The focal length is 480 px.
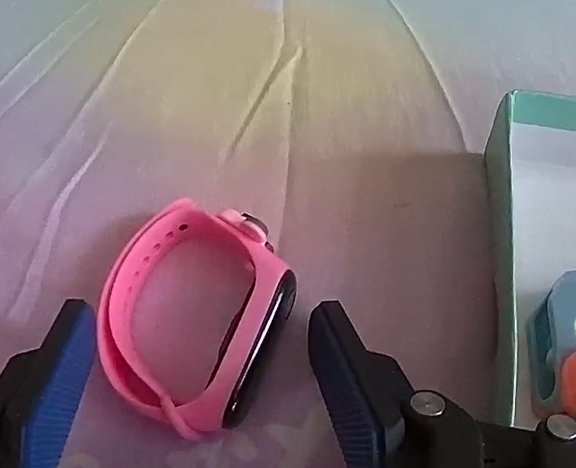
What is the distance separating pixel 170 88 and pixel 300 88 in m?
0.051

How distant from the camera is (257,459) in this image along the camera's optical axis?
0.382 ft

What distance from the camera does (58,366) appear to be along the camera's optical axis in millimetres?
88

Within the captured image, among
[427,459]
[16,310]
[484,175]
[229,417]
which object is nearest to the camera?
[427,459]

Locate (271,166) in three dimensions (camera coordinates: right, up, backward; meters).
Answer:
(-0.005, 0.022, -0.160)

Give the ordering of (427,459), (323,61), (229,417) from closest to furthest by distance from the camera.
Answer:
(427,459) < (229,417) < (323,61)

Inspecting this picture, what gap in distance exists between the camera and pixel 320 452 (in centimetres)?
11.7

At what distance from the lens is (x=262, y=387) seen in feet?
0.414

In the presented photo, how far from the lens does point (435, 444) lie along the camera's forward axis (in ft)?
0.234

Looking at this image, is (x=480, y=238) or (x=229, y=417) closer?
(x=229, y=417)

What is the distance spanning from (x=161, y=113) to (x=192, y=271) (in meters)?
0.066

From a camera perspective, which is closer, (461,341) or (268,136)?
(461,341)

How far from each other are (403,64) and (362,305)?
0.102 meters

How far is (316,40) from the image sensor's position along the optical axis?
0.192 metres

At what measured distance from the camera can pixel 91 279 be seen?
0.458ft

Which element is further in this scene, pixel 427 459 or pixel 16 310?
pixel 16 310

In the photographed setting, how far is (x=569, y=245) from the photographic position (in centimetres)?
14.0

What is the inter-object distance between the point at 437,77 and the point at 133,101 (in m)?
0.121

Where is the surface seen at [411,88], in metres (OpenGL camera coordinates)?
(0.049, 0.055, -0.177)

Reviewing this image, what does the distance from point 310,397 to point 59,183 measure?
0.112m

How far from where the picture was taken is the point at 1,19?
21.3cm

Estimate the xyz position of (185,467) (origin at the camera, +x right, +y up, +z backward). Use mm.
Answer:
(-24, -62, -115)

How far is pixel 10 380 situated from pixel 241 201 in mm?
92
